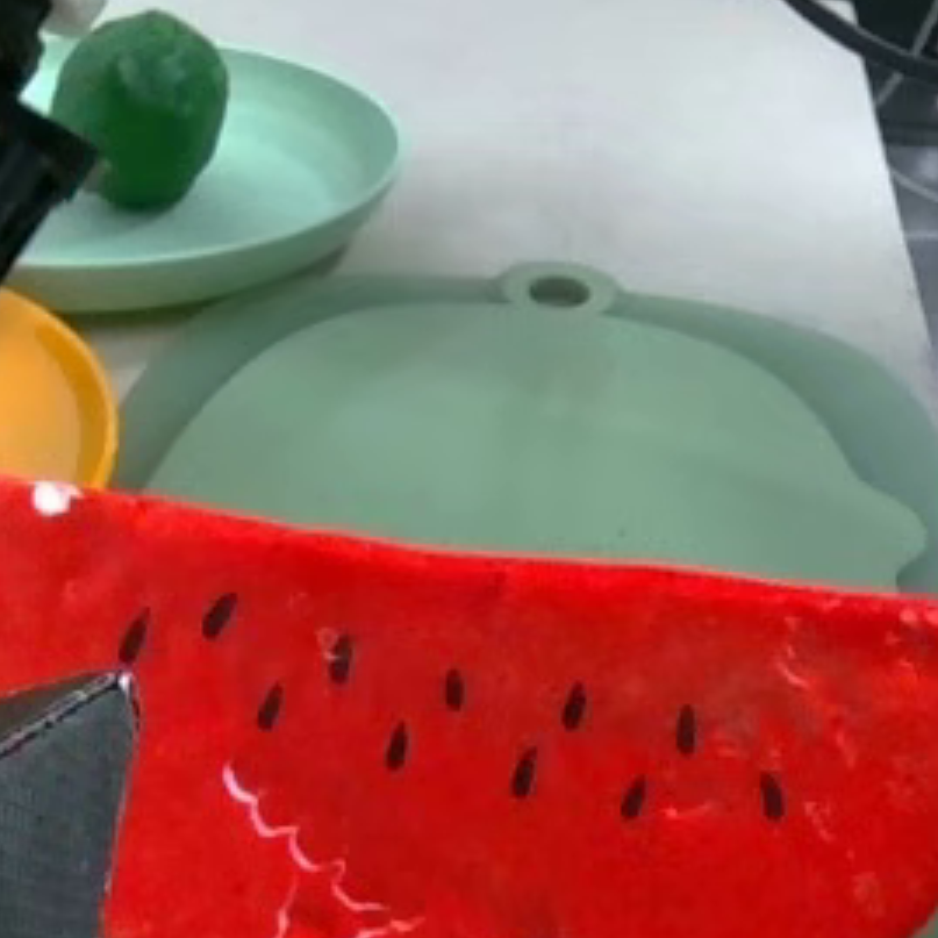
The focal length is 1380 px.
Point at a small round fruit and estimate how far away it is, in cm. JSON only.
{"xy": [137, 106], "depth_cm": 41.2}
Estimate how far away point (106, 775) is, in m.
0.095
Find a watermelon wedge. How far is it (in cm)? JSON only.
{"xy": [486, 817], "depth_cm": 18.8}
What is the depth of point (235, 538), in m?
0.186
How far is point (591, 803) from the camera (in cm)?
18.6
